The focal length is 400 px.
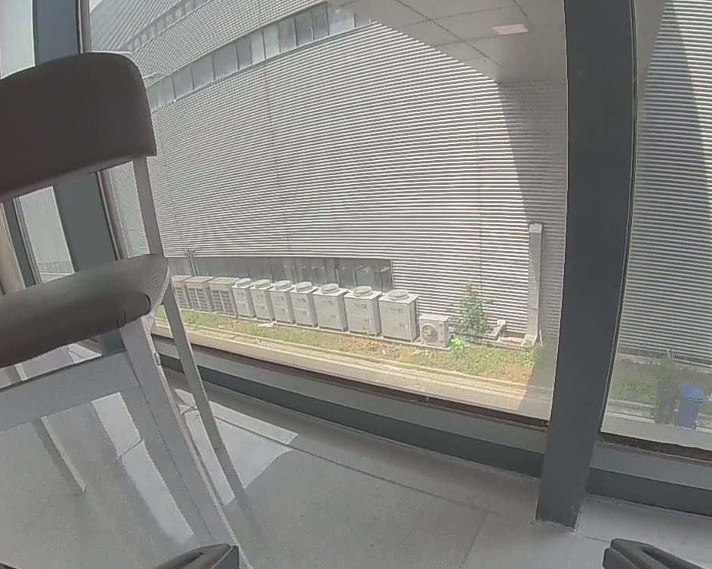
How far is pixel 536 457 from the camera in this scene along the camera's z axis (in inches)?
22.36

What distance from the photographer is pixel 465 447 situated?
648 mm

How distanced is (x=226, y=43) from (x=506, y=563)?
3.522ft

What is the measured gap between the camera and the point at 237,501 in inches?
25.61

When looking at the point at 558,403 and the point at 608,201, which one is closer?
the point at 608,201

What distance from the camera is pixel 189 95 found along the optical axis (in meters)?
0.901

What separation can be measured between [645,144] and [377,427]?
2.182 ft

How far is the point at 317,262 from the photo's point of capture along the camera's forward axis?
816 mm

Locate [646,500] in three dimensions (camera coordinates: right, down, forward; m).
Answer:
(0.446, 0.324, 0.457)

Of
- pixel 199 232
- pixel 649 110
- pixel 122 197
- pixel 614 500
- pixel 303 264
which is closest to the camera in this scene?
pixel 649 110

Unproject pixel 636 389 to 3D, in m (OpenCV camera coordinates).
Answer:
(0.433, 0.153, 0.511)

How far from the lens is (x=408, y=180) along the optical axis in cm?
64.9

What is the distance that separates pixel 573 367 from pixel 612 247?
152 millimetres

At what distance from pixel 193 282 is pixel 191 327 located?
171mm

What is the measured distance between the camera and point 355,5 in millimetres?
608

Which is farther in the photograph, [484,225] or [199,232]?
[199,232]

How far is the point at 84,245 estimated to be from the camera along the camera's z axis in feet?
4.041

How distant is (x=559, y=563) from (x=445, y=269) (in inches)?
19.17

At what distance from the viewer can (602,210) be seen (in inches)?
14.00

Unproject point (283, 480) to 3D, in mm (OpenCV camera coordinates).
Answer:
(-144, 360, 694)

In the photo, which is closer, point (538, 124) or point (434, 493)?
point (538, 124)

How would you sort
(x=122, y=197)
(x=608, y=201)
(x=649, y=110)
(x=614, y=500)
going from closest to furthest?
(x=608, y=201), (x=649, y=110), (x=614, y=500), (x=122, y=197)
